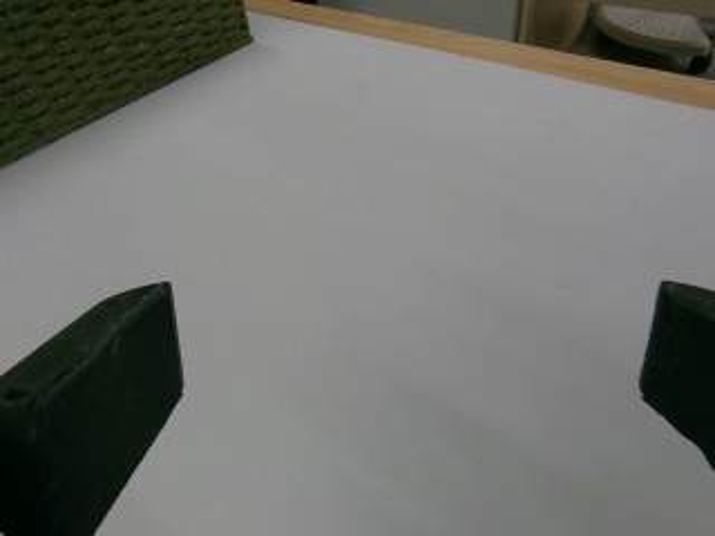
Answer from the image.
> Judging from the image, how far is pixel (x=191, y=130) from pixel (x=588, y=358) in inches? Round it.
14 inches
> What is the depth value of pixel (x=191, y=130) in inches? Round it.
16 inches
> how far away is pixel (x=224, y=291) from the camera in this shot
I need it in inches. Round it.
11 inches
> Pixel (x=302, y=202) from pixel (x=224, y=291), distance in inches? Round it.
3 inches
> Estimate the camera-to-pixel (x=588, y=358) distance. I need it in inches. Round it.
9 inches
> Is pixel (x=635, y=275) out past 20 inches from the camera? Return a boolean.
false
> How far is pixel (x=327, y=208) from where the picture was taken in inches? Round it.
13 inches
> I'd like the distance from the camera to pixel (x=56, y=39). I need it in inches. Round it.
15 inches
